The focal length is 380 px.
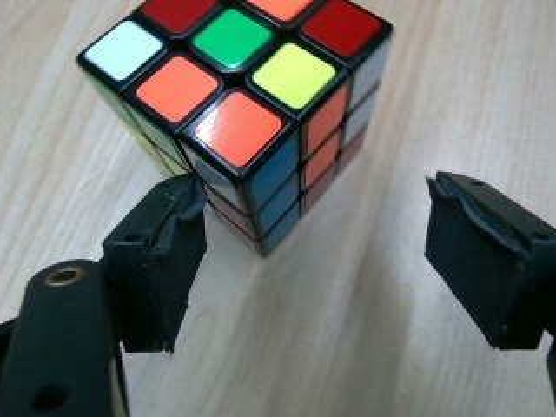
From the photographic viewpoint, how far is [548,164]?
0.440 feet

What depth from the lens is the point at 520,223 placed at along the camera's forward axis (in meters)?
0.069

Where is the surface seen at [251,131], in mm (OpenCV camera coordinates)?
(-5, -16, 78)

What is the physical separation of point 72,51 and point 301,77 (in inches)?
5.37

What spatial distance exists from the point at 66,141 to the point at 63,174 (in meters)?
0.015

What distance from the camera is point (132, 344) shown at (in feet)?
0.242

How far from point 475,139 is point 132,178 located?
0.427 feet

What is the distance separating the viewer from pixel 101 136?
0.497ft

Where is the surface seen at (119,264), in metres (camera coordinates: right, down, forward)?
(-0.029, 0.010, 0.069)

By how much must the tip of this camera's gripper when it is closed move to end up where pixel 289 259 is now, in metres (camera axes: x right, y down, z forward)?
(-0.010, 0.015, 0.017)

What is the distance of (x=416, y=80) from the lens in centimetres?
15.1

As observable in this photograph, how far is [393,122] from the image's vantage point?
5.71 inches

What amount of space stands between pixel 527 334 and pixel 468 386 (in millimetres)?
51

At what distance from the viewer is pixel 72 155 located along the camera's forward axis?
0.489ft

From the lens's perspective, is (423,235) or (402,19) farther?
(402,19)

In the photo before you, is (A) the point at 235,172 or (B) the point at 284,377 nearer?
(A) the point at 235,172

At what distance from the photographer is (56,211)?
0.140 meters

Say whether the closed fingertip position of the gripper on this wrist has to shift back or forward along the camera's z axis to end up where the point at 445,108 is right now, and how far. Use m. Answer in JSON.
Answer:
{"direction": "forward", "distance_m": 0.035}

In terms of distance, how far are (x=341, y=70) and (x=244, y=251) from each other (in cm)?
7.1

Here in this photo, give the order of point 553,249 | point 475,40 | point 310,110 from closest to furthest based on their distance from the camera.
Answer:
point 553,249, point 310,110, point 475,40

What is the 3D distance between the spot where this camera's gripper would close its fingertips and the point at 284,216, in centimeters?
1.3

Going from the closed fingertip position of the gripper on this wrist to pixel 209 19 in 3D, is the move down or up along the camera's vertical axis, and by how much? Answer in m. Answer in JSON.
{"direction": "up", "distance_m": 0.044}

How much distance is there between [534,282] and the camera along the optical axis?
0.214 feet

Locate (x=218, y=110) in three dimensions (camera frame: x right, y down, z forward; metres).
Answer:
(-0.012, -0.020, 0.077)

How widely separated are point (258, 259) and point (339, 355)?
0.132ft

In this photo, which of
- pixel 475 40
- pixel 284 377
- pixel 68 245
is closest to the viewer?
pixel 284 377

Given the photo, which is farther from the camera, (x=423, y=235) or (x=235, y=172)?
(x=423, y=235)
